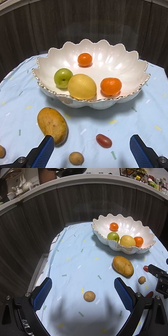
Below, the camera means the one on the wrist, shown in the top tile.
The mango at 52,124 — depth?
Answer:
17.8 cm.
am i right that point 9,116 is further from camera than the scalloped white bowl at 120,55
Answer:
No.
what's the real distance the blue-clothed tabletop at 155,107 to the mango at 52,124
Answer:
22.6 cm.
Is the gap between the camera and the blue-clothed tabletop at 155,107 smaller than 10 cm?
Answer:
No.
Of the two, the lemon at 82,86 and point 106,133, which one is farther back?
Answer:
The lemon at 82,86.
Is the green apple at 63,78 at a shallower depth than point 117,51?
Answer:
Yes.
